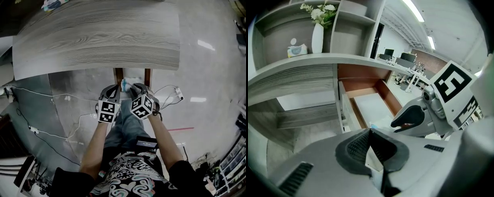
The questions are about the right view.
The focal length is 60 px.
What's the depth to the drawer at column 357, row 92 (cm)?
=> Maybe 24.5 centimeters.
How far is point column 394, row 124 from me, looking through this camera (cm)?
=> It's roughly 15.6 centimeters from the lens.
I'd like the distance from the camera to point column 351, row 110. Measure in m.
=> The camera is 0.126 meters from point column 351, row 110.
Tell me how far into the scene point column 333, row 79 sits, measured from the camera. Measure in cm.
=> Roughly 14.3 centimeters from the viewpoint.
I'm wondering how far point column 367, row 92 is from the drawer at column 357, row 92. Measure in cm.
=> About 4.7 centimeters, straight-line.
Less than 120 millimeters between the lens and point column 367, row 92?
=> No.
